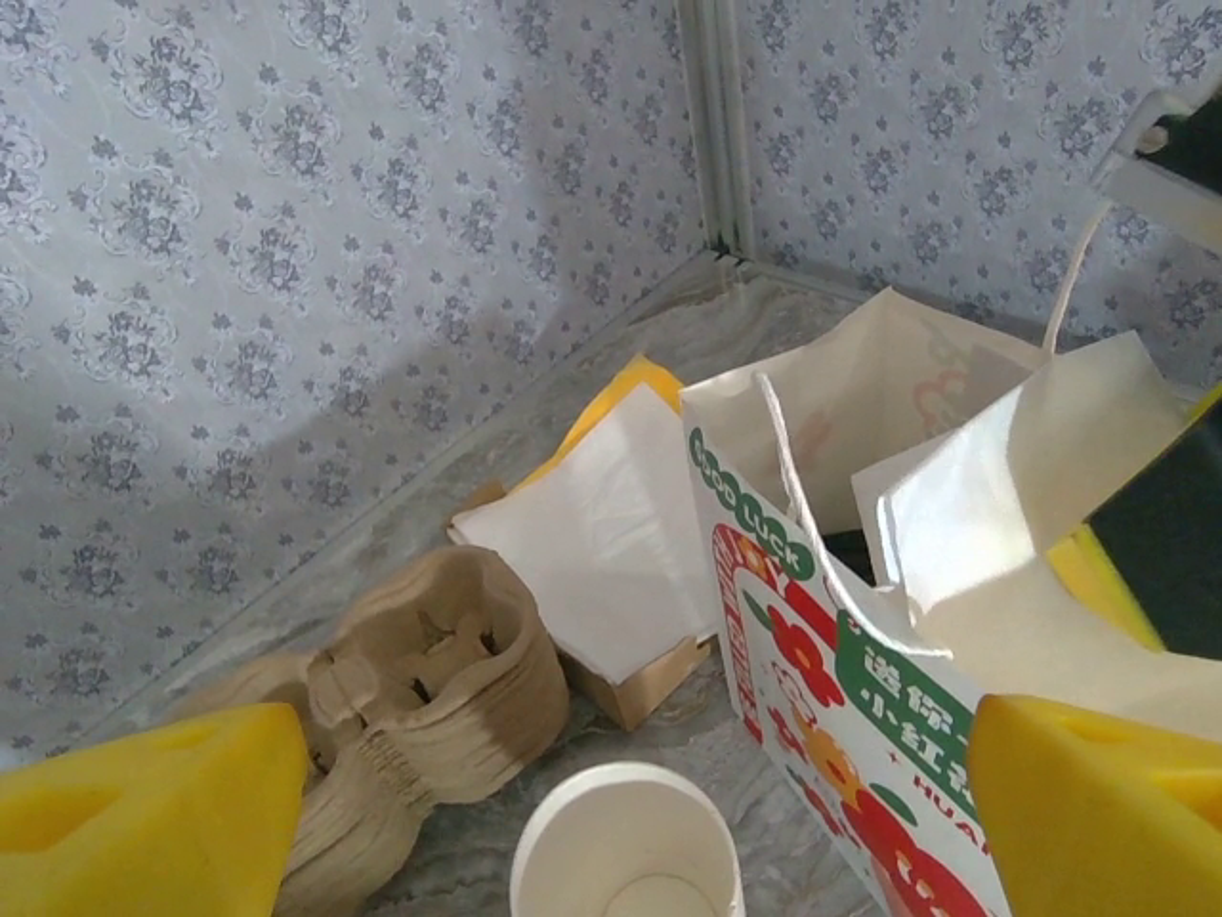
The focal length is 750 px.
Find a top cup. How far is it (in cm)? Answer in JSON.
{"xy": [629, 849], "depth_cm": 35.1}
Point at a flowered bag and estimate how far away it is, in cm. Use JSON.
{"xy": [841, 669], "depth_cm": 27.0}
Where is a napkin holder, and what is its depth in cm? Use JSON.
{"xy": [594, 537], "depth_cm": 55.0}
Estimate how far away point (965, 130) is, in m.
0.660
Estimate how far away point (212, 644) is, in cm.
60.8
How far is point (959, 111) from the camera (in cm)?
65.4
